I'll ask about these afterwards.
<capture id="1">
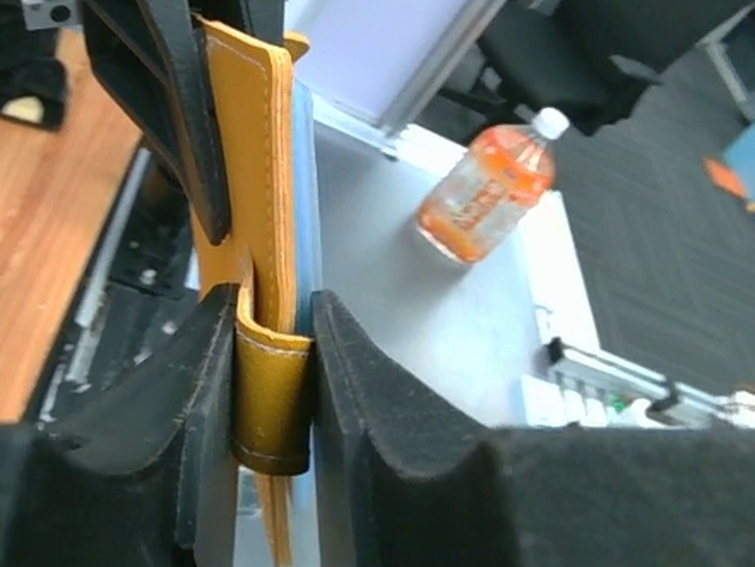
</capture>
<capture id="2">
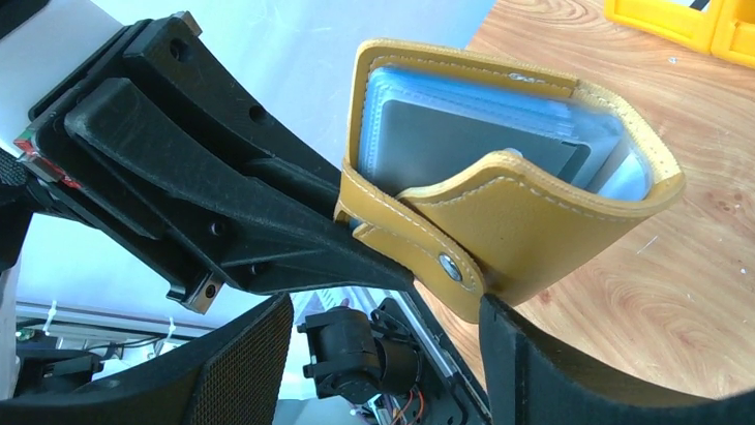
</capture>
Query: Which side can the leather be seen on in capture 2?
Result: right
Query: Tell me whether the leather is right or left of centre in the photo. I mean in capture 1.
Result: left
